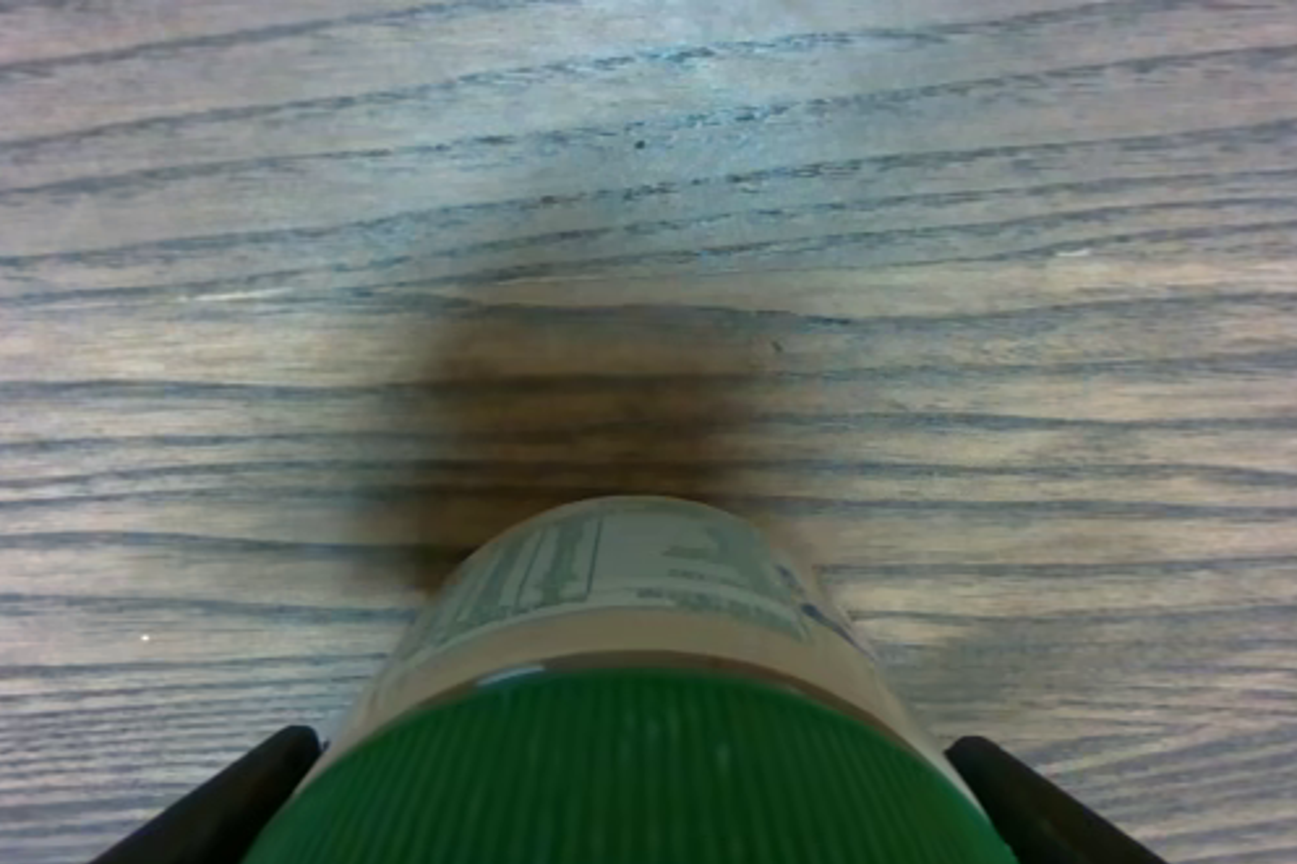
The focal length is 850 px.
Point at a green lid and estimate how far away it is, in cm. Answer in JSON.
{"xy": [661, 800], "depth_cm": 5.6}
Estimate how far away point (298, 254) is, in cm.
11.4
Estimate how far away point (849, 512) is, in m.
0.12
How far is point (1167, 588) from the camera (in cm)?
12.7
